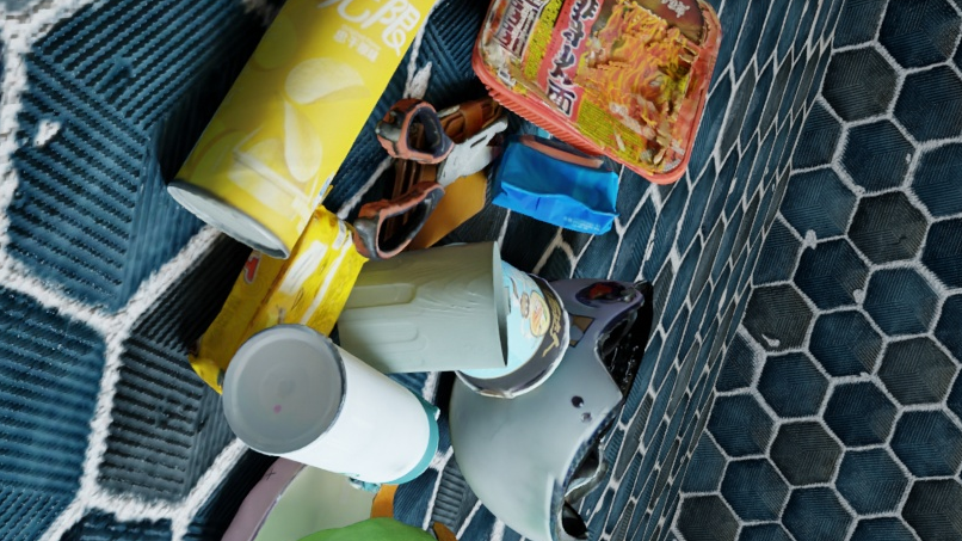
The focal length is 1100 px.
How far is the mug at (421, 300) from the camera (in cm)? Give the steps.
Edges: (337, 322), (505, 322)
True size across the line of sight ≈ 11.4 cm
Apparent size = 505 - 337 = 168 px
Depth = focal length × true size / apparent size = 1100 × 11.4 / 168 = 74.6 cm
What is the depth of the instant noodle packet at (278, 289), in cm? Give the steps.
Edges: (327, 210), (217, 392)
True size across the line of sight ≈ 12.5 cm
Apparent size = √((327 - 217)² + (392 - 210)²) = 213 px
Depth = focal length × true size / apparent size = 1100 × 12.5 / 213 = 64.6 cm
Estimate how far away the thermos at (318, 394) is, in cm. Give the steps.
Edges: (229, 363), (430, 464)
True size across the line of sight ≈ 13.4 cm
Apparent size = √((430 - 229)² + (464 - 363)²) = 225 px
Depth = focal length × true size / apparent size = 1100 × 13.4 / 225 = 65.5 cm
